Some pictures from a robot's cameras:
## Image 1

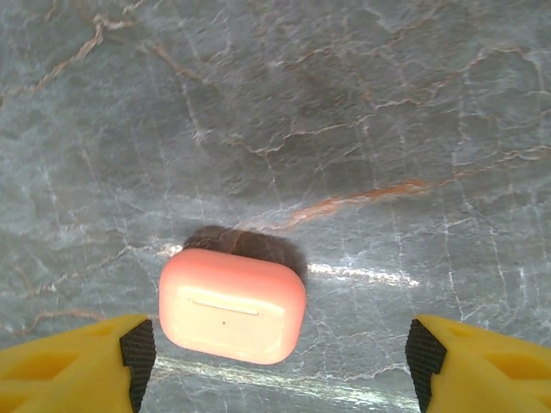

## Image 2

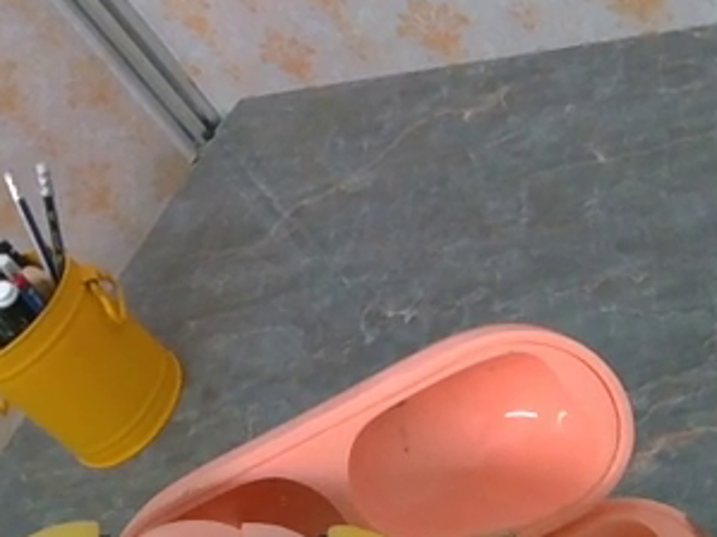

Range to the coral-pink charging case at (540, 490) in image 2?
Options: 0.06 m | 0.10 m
0.10 m
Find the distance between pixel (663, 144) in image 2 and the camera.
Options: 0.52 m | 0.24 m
0.52 m
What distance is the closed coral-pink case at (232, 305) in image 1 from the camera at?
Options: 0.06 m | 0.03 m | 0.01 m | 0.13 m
0.13 m
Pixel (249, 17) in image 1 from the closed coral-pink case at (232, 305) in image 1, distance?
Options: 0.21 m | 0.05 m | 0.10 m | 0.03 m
0.10 m
